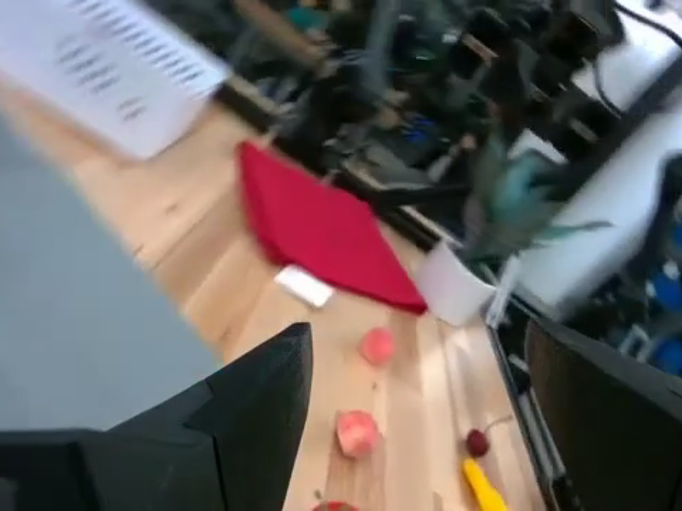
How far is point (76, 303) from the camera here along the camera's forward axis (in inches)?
10.81

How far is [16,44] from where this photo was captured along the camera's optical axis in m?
0.38

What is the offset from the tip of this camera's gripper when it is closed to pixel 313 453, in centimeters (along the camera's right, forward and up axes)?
(-3.6, 18.8, -10.7)

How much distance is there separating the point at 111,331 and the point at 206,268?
11.0 cm

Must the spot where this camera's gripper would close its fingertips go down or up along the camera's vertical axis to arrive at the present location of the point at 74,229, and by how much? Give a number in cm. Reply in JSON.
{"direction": "up", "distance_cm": 3.8}

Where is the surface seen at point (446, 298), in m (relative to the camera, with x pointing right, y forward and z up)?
(0.135, 0.575, -0.055)

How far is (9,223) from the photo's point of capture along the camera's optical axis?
0.943ft

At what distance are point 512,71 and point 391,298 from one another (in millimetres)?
264

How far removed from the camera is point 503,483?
396 mm

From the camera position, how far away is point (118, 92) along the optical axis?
15.55 inches

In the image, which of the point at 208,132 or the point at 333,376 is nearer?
the point at 333,376

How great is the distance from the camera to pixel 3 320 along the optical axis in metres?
0.24

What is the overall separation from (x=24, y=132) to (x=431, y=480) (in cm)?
40.8

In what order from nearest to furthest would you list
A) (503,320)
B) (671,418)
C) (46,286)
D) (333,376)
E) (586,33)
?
(671,418) < (46,286) < (333,376) < (586,33) < (503,320)

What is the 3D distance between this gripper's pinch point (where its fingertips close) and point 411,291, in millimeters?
462

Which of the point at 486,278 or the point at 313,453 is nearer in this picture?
the point at 313,453

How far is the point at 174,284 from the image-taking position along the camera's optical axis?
34.0 centimetres

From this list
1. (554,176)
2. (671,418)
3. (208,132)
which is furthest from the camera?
(554,176)

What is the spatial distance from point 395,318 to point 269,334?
19.0 centimetres

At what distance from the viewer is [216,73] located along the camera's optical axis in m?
0.51

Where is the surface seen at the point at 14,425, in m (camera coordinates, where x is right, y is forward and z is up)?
(-0.140, 0.207, -0.073)

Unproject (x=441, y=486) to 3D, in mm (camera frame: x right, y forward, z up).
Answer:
(77, 343, -176)

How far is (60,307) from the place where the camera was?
26.6cm

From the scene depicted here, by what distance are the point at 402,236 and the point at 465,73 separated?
331mm

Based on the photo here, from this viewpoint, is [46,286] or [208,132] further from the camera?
[208,132]

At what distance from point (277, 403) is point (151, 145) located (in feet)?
1.31

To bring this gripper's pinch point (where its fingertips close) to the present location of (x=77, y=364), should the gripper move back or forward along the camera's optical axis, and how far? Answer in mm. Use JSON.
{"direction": "forward", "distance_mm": 138}
